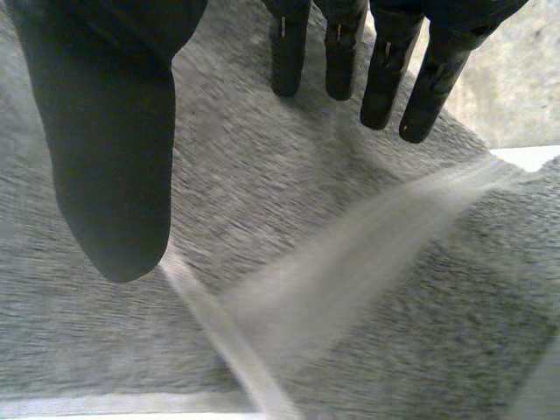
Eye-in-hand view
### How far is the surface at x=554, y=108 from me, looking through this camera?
I'd estimate 47.3 cm.

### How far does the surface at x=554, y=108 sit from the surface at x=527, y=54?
I get 8.3 cm.

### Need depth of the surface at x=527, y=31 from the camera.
Approximately 46.5 cm.

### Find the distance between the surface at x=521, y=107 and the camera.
Close to 49.4 cm.

